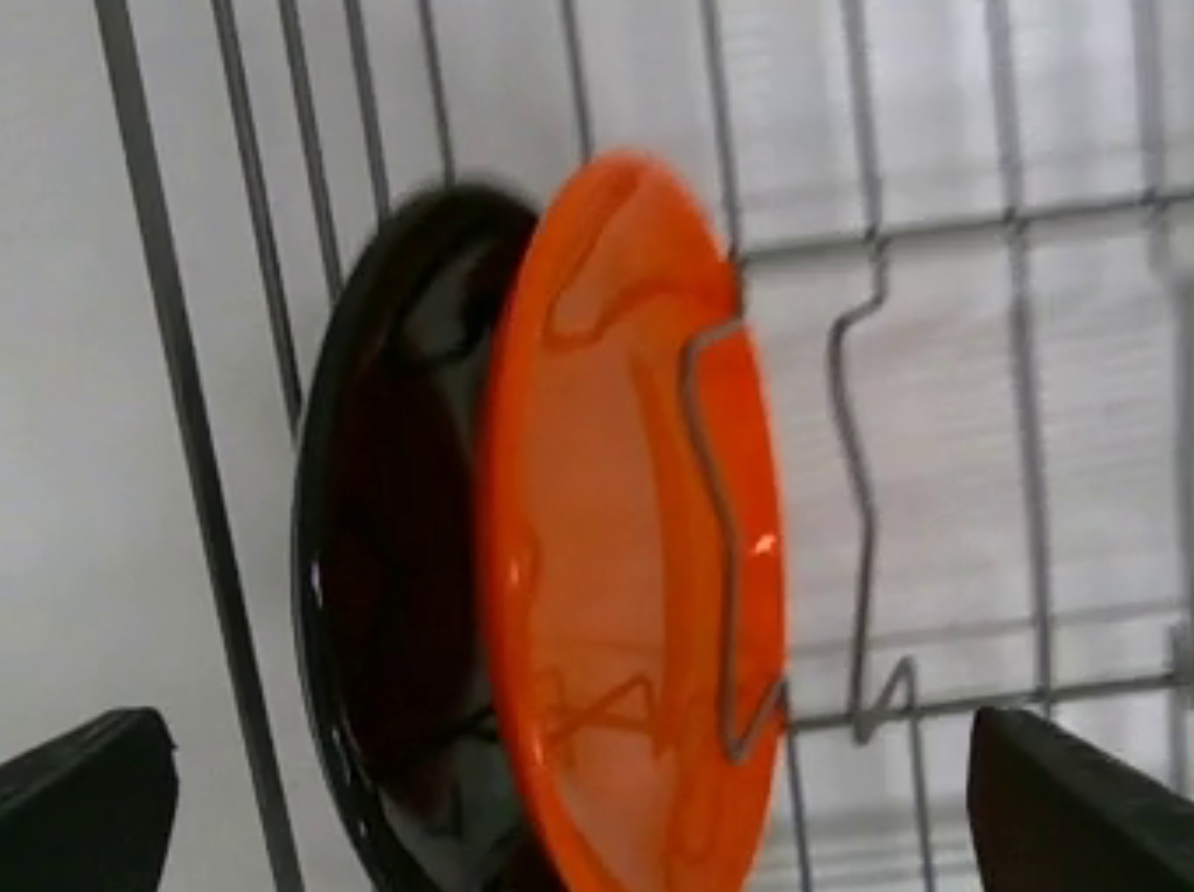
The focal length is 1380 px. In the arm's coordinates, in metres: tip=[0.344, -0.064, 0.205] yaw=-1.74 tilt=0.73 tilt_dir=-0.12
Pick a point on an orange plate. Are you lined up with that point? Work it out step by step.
Orange plate: at (607, 554)
Going straight down, the gripper lands at: (601, 610)
Gap right in the image ≈ 0.001 m
Gap up in the image ≈ 0.008 m
Image right, in the arm's axes = (cos(yaw), sin(yaw)) = (cos(-1.74), sin(-1.74)) = (-0.168, -0.986)
Image up, in the arm's axes = (-sin(yaw), cos(yaw)) = (0.986, -0.168)
Move = gap right * image right + gap up * image up = 0.001 * (-0.168, -0.986) + 0.008 * (0.986, -0.168) = (0.008, -0.002) m
Goal = tip + move = (0.344, -0.064) + (0.008, -0.002) = (0.352, -0.066) m
Length of the move = sqrt(0.008^2 + (-0.002)^2) = 0.008 m
Lined up (within 0.02 m)? 0.008 < 0.02, so yes
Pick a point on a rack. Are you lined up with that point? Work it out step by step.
Rack: at (1150, 211)
Going straight down, the gripper lands at: (601, 610)
Gap right in the image ≈ 0.122 m
Gap up in the image ≈ 0.075 m
Image right, in the arm's axes = (cos(yaw), sin(yaw)) = (cos(-1.74), sin(-1.74)) = (-0.168, -0.986)
Image up, in the arm's axes = (-sin(yaw), cos(yaw)) = (0.986, -0.168)
Move = gap right * image right + gap up * image up = 0.122 * (-0.168, -0.986) + 0.075 * (0.986, -0.168) = (0.053, -0.133) m
Goal = tip + move = (0.344, -0.064) + (0.053, -0.133) = (0.397, -0.197) m
Length of the move = sqrt(0.053^2 + (-0.133)^2) = 0.143 m
Lined up (within 0.02 m)? 0.143 >= 0.02, so no
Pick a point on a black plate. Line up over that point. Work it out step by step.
Black plate: at (397, 676)
Going straight down, the gripper lands at: (601, 610)
Gap right in the image ≈ -0.030 m
Gap up in the image ≈ -0.007 m
Image right, in the arm's axes = (cos(yaw), sin(yaw)) = (cos(-1.74), sin(-1.74)) = (-0.168, -0.986)
Image up, in the arm's axes = (-sin(yaw), cos(yaw)) = (0.986, -0.168)
Move = gap right * image right + gap up * image up = -0.030 * (-0.168, -0.986) + (-0.007) * (0.986, -0.168) = (-0.002, 0.031) m
Goal = tip + move = (0.344, -0.064) + (-0.002, 0.031) = (0.342, -0.033) m
Length of the move = sqrt((-0.002)^2 + 0.031^2) = 0.031 m
Lined up to begin with (within 0.02 m)? 0.031 >= 0.02, so no
